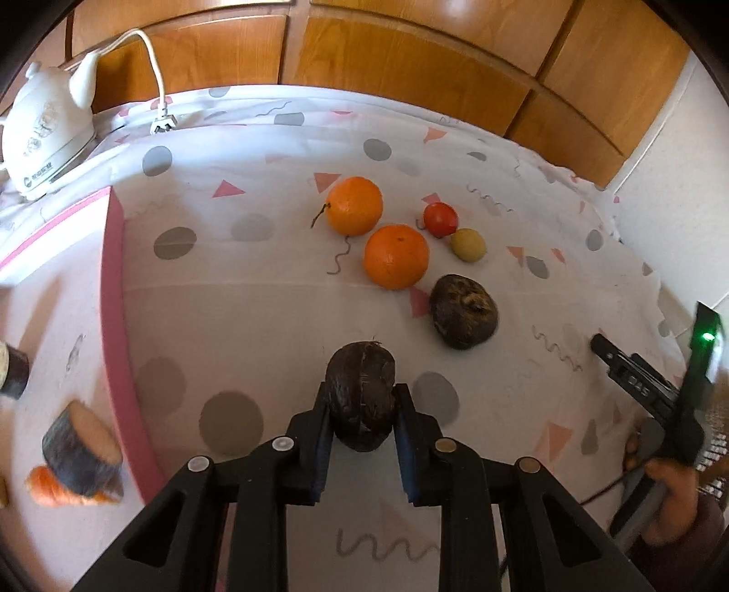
Of the two, point (570, 427) and point (556, 364), which one is farther back?
point (556, 364)
As seen in the photo, which lies farther from the camera: point (529, 290) or point (541, 171)?
point (541, 171)
What's the range from the camera to point (296, 231)? No need to be exact.
approximately 178 millimeters
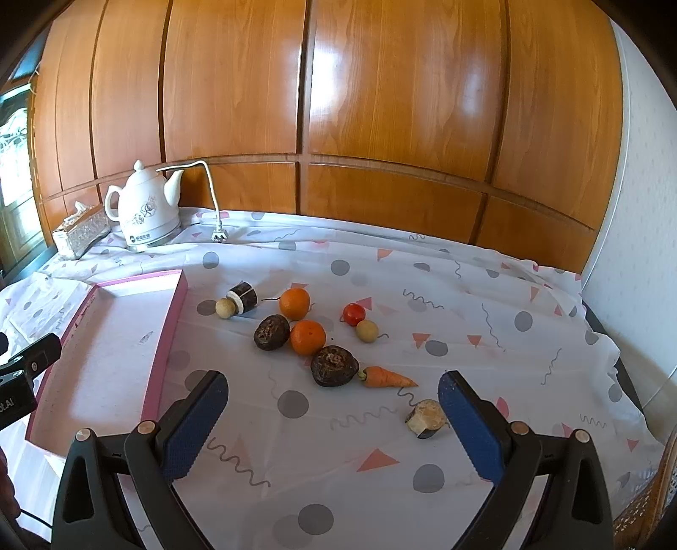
Of the two, point (372, 225) and point (177, 324), which one is farther back?
point (372, 225)
As seen in the photo, which lies farther from the camera: point (174, 210) or point (412, 501)?
point (174, 210)
What's the range from the camera to point (304, 425)? No need to be exact.
approximately 215 millimeters
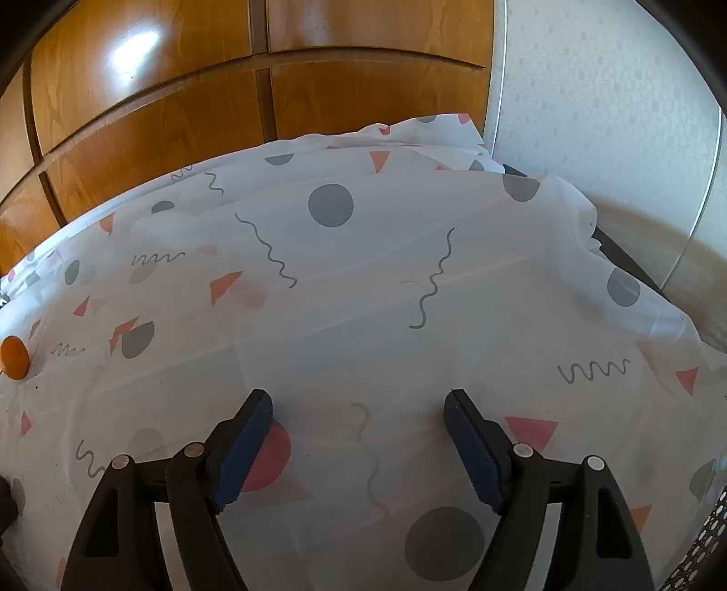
Of the two, point (216, 269) and point (432, 364), which one is farther back?
point (216, 269)
As seen in the photo, which lies farther from the camera: point (469, 447) or point (357, 202)?
point (357, 202)
What's the range from the camera to point (356, 266)? No need to be exact.
approximately 174 millimeters
